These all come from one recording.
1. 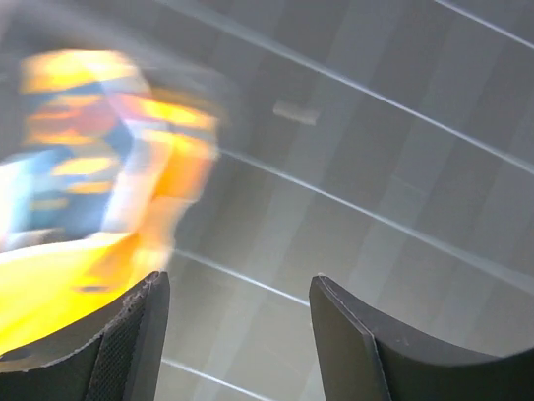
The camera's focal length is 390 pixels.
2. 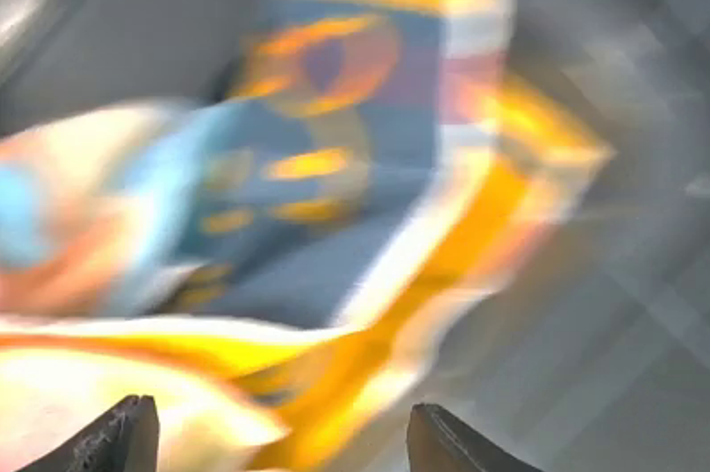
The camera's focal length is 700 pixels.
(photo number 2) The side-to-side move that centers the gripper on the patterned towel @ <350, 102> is 3 cm right.
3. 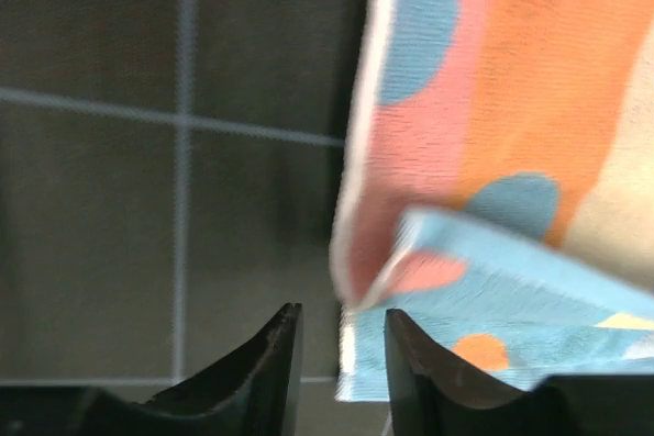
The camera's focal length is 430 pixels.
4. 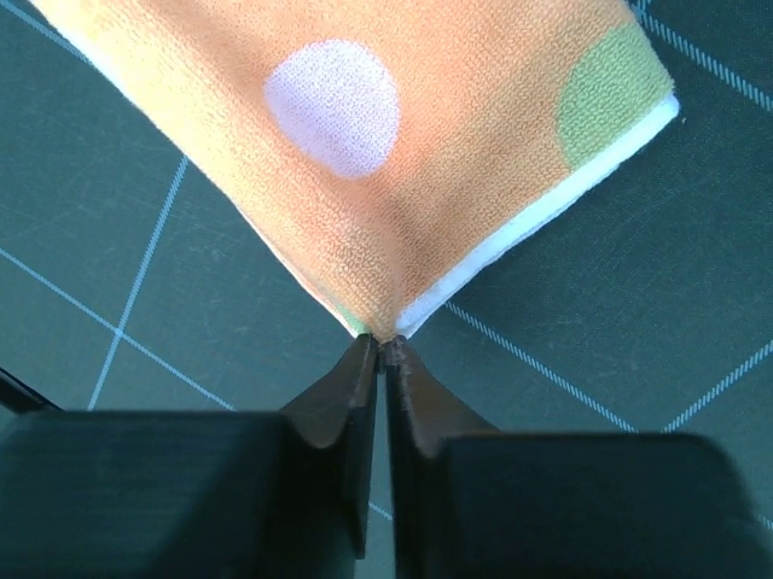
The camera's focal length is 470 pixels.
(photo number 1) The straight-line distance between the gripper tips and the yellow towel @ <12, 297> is 24 cm.
